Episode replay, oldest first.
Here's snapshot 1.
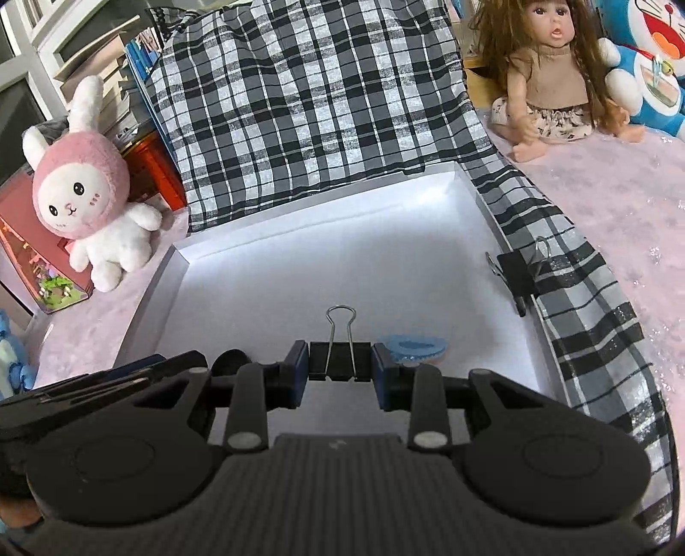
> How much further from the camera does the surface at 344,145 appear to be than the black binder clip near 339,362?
23.0 centimeters
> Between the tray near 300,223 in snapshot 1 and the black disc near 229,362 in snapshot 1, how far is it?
14.5 centimeters
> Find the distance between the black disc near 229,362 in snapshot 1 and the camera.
21.4 centimeters
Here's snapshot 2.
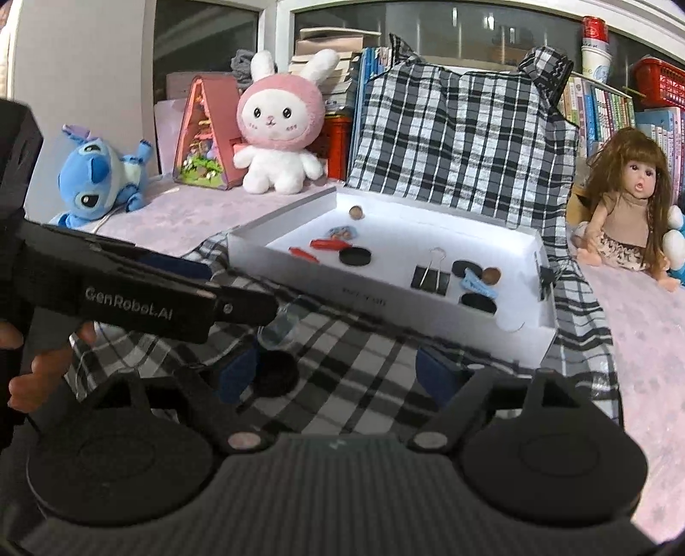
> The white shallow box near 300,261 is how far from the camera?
26.5 centimeters
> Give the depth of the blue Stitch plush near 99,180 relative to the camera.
42.3 centimeters
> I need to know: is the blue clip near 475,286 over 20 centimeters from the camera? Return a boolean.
True
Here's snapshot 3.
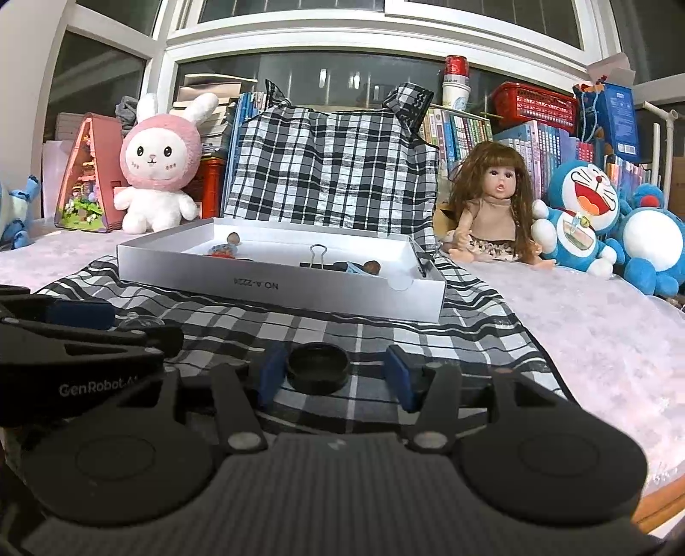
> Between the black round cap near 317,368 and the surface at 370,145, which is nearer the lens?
The black round cap near 317,368
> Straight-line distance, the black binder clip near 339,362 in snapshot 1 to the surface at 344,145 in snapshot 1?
29.7 centimeters
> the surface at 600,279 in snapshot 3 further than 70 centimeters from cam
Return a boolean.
False
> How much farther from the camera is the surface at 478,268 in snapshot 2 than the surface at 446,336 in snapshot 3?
9.1 centimeters
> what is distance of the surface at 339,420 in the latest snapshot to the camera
13.3 centimeters
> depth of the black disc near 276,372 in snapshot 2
18.7 centimeters
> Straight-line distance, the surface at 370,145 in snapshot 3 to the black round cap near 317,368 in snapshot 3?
52.5 centimeters
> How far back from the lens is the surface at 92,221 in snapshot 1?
34.3 centimeters
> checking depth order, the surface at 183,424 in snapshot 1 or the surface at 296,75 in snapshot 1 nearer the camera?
The surface at 183,424 in snapshot 1
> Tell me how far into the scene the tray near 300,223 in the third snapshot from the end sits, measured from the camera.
29.7 centimeters
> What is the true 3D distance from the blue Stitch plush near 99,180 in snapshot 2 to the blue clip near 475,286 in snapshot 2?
58.8 centimeters
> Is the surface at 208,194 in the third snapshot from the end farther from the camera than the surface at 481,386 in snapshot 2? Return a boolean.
True
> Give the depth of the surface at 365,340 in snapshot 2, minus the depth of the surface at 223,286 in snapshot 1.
-5.9 centimeters
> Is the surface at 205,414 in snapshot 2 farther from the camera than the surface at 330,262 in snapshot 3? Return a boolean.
False
